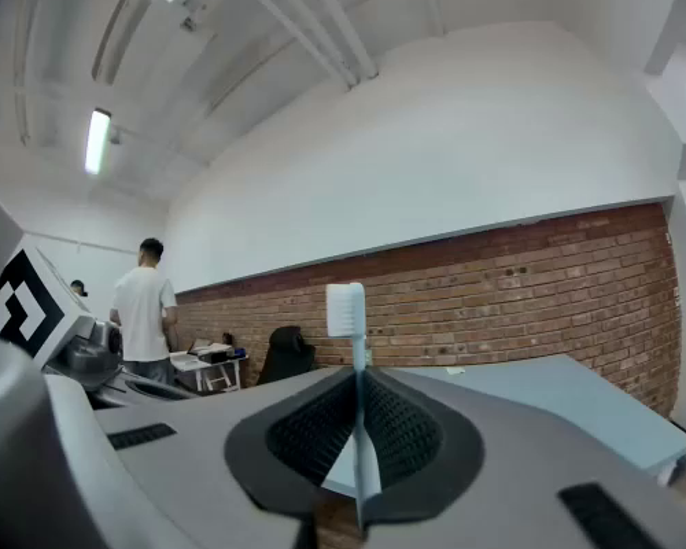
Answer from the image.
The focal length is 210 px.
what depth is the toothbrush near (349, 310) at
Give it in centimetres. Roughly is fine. 10 centimetres
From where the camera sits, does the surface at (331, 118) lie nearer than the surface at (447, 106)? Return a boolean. False
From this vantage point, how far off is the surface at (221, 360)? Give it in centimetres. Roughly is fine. 158 centimetres
